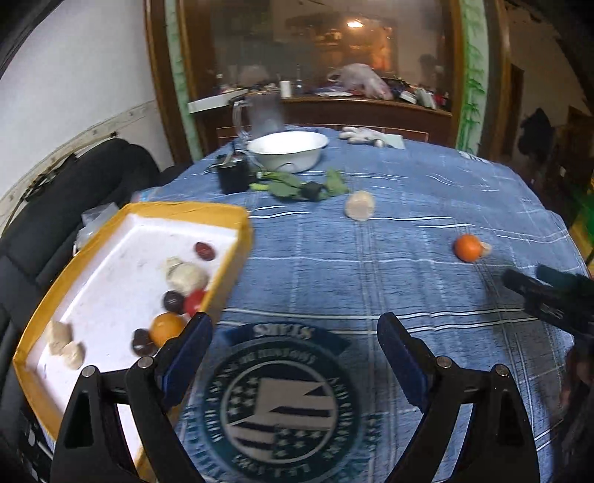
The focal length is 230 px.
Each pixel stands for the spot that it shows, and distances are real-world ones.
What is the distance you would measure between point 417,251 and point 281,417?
0.222 m

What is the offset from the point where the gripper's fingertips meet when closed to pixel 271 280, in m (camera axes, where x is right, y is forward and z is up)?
(-0.024, 0.101, 0.005)

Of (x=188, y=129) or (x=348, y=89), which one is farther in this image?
(x=188, y=129)

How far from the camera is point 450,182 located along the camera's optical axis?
36.5 cm

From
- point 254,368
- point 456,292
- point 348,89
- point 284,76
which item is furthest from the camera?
point 284,76

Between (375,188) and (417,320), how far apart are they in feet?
0.772

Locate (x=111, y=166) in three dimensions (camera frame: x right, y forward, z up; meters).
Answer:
(-0.863, 0.763, 0.399)

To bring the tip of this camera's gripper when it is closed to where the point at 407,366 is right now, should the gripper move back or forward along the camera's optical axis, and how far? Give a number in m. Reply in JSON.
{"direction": "back", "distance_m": 0.058}

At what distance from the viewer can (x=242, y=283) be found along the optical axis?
230 mm

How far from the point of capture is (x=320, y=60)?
77.0 cm

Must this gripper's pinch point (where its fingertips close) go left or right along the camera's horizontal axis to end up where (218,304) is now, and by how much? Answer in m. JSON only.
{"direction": "left", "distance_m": 0.066}

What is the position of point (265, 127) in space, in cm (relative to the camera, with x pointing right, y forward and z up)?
(-6.6, 46.0, 27.7)

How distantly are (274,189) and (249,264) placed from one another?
5.40 inches

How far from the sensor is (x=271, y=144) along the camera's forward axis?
437mm

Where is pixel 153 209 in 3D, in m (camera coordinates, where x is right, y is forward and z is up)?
(-0.209, 0.289, 0.062)

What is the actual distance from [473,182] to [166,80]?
1479 mm

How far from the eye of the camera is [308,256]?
0.251 metres

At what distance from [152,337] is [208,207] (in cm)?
16.9

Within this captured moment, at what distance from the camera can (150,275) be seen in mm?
235

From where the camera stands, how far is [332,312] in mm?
199

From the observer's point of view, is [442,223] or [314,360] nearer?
[314,360]

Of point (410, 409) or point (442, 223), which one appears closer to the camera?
point (410, 409)

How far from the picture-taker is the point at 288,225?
0.954 ft

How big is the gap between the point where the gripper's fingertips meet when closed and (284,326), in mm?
69

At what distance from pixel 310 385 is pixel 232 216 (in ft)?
0.663

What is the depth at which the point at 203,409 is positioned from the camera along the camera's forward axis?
0.136m

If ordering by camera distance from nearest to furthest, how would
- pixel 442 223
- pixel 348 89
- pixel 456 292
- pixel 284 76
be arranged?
pixel 456 292, pixel 442 223, pixel 348 89, pixel 284 76
